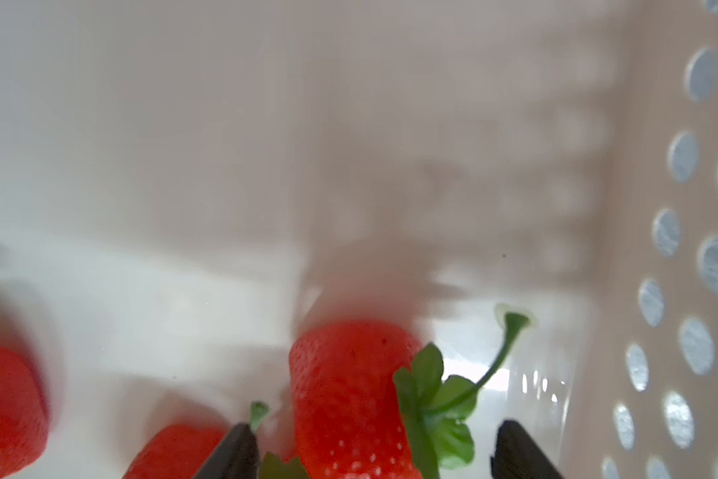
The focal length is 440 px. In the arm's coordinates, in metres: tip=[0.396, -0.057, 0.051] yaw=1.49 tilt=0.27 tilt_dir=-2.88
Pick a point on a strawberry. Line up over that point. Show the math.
Strawberry: pixel (347, 417)
Where the gripper would land: (386, 399)
Error right in the image ~ -0.010 m
Error up in the image ~ -0.004 m
Image right, in the arm's axes = (cos(yaw), sin(yaw)) = (cos(1.49), sin(1.49)) = (0.081, 0.997)
Image up, in the arm's axes = (-sin(yaw), cos(yaw)) = (-0.997, 0.081)
Move = error right * image right + error up * image up = -0.010 * (0.081, 0.997) + (-0.004) * (-0.997, 0.081) = (0.003, -0.010) m
Target = tip + move = (0.396, -0.057) + (0.003, -0.010) = (0.399, -0.067) m
Distance to move = sqrt(0.003**2 + (-0.010)**2) = 0.010 m
Lined up before moving (within 0.02 m)? 0.010 < 0.02, so yes
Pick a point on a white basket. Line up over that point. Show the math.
White basket: pixel (170, 80)
Where the gripper would land: (386, 399)
Error right in the image ~ -0.058 m
Error up in the image ~ 0.073 m
Image right, in the arm's axes = (cos(yaw), sin(yaw)) = (cos(1.49), sin(1.49)) = (0.081, 0.997)
Image up, in the arm's axes = (-sin(yaw), cos(yaw)) = (-0.997, 0.081)
Move = error right * image right + error up * image up = -0.058 * (0.081, 0.997) + 0.073 * (-0.997, 0.081) = (-0.077, -0.052) m
Target = tip + move = (0.396, -0.057) + (-0.077, -0.052) = (0.319, -0.109) m
Distance to move = sqrt((-0.077)**2 + (-0.052)**2) = 0.093 m
Lined up before moving (within 0.02 m)? 0.093 >= 0.02, so no
